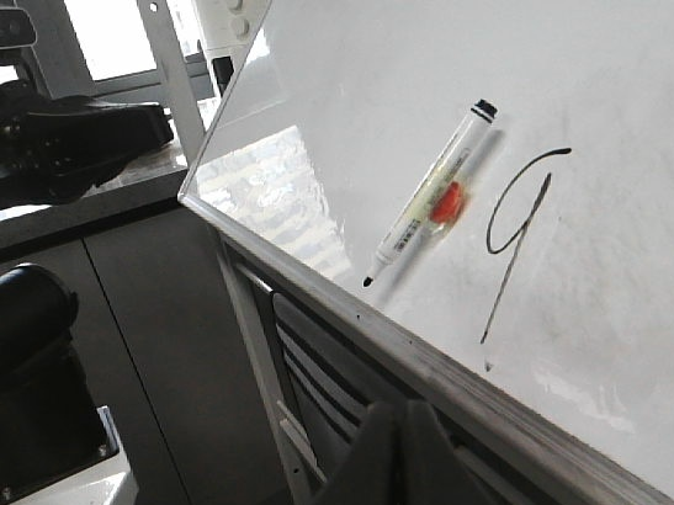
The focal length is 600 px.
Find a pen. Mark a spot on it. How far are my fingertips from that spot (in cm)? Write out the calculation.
Where the fingertips would meet: at (402, 446), depth ≈ 11.7 cm
Pen: at (470, 134), depth ≈ 37.8 cm
Ahead = object depth − fingertip depth = 37.8 − 11.7 = 26.1 cm
Right of the fingertips ≈ 4.4 cm
Down from the fingertips ≈ -12.4 cm
Total distance = √(ahead² + right² + down²) = √(26.1² + 4.4² + (-12.4)²) = 29.2 cm
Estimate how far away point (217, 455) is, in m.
1.269
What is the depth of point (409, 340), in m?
0.373
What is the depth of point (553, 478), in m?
0.265
